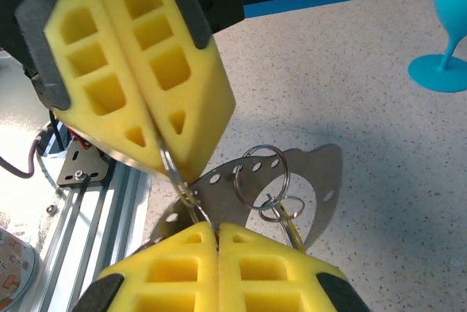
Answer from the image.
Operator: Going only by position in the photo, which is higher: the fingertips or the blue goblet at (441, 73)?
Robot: The blue goblet at (441, 73) is higher in the photo.
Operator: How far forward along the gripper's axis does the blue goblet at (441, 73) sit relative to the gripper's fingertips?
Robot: Around 313 mm to go.
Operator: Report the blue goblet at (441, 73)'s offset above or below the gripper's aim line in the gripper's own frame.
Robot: The gripper should go 42 mm down.
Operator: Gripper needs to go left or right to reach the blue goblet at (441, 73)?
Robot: Easy: right.
